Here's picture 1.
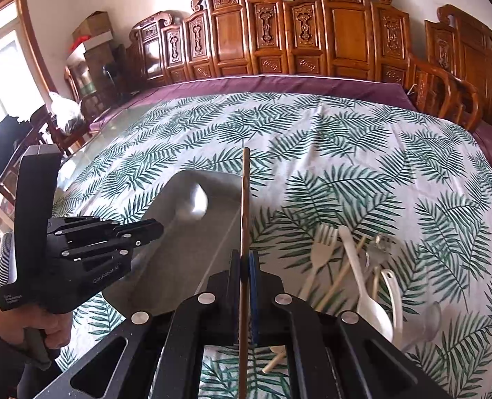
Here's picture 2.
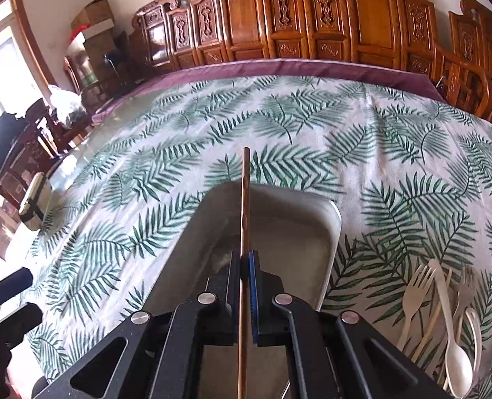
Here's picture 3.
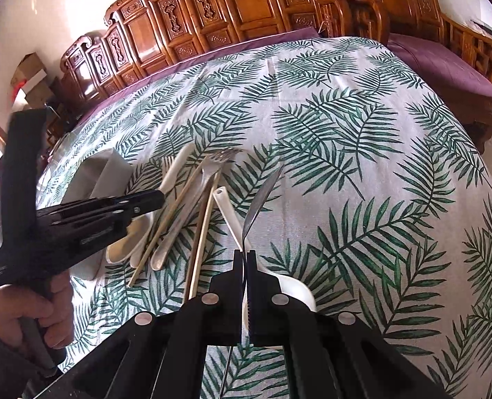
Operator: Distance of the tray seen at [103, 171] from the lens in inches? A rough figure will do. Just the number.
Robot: 10
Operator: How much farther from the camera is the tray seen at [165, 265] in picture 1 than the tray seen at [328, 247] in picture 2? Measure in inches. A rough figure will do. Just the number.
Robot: 3
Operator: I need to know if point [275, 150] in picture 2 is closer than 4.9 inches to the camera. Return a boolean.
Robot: false
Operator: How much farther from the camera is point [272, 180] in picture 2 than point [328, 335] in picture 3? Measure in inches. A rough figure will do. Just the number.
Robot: 8
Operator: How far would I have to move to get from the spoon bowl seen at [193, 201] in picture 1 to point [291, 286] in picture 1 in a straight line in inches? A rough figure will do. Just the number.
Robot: 7
